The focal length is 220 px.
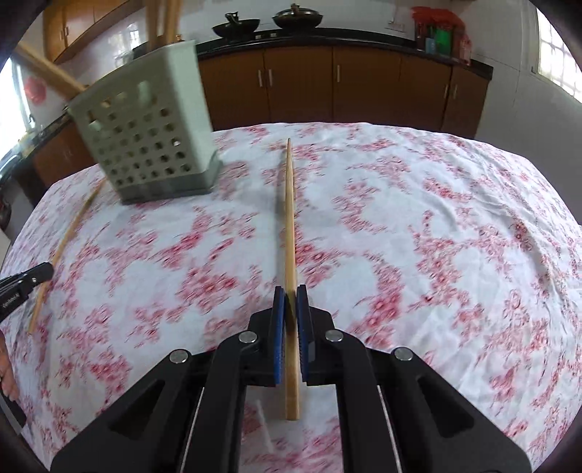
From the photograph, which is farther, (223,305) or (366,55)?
(366,55)

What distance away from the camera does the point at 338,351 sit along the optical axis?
2.60 inches

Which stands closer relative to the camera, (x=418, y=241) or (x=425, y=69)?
(x=418, y=241)

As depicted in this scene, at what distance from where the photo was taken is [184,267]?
0.15 meters

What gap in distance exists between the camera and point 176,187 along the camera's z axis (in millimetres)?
193

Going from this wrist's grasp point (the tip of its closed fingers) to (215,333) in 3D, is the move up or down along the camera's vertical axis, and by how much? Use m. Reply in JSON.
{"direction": "down", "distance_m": 0.019}

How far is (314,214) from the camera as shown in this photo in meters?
0.17

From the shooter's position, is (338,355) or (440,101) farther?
(440,101)

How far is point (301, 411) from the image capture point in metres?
0.09

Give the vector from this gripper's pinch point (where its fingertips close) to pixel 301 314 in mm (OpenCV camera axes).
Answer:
(3, -4, -40)

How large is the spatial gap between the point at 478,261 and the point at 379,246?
88 mm

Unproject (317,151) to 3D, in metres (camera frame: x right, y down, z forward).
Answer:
(0.029, -0.093, 0.235)

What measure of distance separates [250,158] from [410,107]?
4.461 feet

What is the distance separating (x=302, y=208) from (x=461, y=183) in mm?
191

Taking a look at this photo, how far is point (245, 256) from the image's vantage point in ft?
0.49

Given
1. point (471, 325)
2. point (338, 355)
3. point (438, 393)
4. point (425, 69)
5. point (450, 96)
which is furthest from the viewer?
point (450, 96)

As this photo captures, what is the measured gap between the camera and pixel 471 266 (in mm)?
128

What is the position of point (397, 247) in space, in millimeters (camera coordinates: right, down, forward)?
(76, 8, 147)

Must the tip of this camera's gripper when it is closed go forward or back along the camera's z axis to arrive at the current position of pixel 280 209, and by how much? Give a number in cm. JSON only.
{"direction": "forward", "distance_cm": 4.9}

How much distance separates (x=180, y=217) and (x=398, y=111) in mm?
1421

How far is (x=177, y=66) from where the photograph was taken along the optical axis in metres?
0.11

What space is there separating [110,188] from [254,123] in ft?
3.83

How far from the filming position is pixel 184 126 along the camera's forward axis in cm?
14.6

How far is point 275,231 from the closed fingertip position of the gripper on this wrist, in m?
0.05

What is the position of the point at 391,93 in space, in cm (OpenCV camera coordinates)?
(59.5, -84.2, 102.8)

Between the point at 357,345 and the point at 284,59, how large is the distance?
1.30 m

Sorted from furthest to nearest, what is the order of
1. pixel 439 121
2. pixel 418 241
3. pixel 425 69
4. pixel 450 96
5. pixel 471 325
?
1. pixel 439 121
2. pixel 450 96
3. pixel 425 69
4. pixel 418 241
5. pixel 471 325
